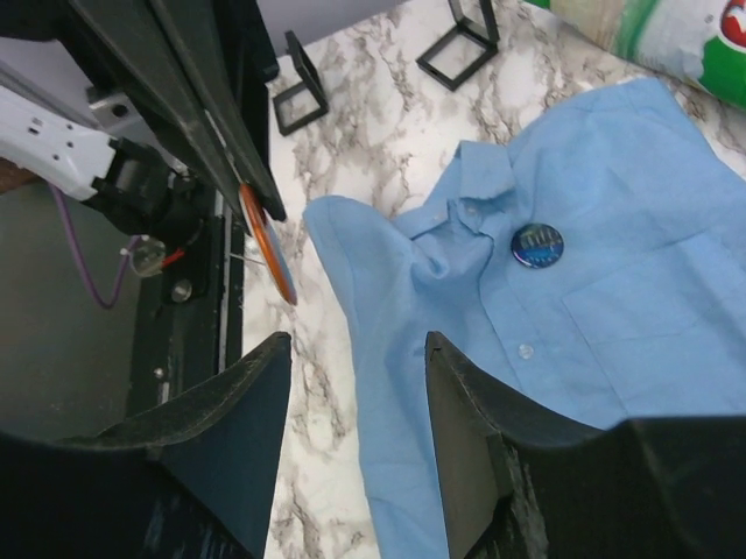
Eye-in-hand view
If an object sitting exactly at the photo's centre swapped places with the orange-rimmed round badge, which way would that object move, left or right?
Left.
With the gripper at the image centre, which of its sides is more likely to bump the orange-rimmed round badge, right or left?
Left.
